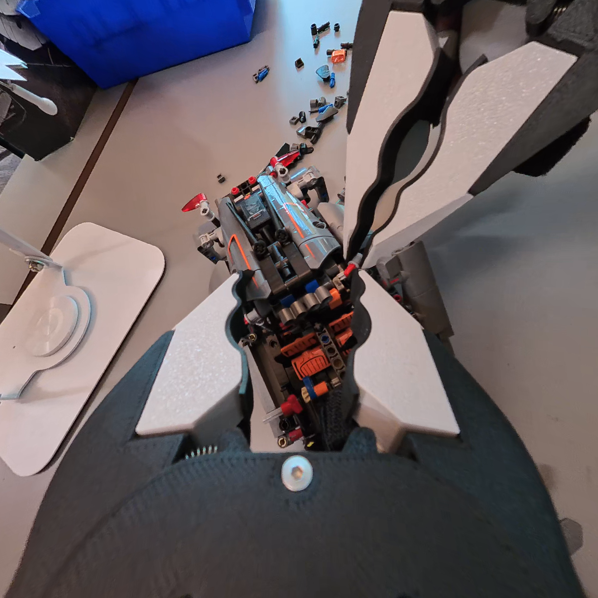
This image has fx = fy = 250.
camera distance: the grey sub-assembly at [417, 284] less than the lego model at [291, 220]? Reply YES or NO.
YES.
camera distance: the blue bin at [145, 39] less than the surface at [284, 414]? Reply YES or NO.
NO.
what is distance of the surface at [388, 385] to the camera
Somewhere near 7.1 centimeters.
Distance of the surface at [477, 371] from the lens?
Estimated at 15.8 centimeters.
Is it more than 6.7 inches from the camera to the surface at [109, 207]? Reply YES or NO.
YES.
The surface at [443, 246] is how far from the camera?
Approximately 18.9 centimeters.
